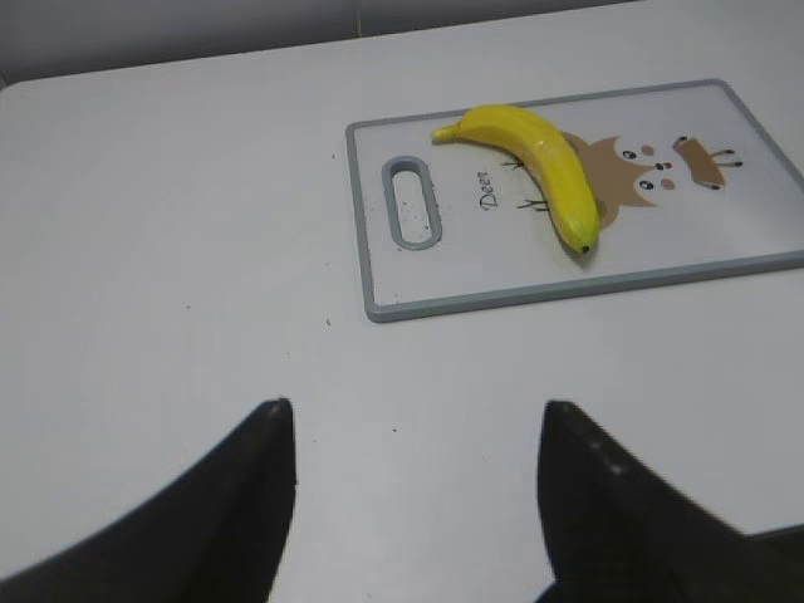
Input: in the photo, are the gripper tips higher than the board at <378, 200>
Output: No.
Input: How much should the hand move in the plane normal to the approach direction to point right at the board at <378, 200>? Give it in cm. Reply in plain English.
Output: To line the gripper up with the board at <378, 200> in its own frame, it should move 2.5 centimeters to the left and 4.7 centimeters down.
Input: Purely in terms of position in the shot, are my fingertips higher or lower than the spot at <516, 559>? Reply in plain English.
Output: The fingertips are higher in the shot.
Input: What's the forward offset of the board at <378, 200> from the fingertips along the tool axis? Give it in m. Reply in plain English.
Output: The axial distance from the jaws to the board at <378, 200> is 0.406 meters.
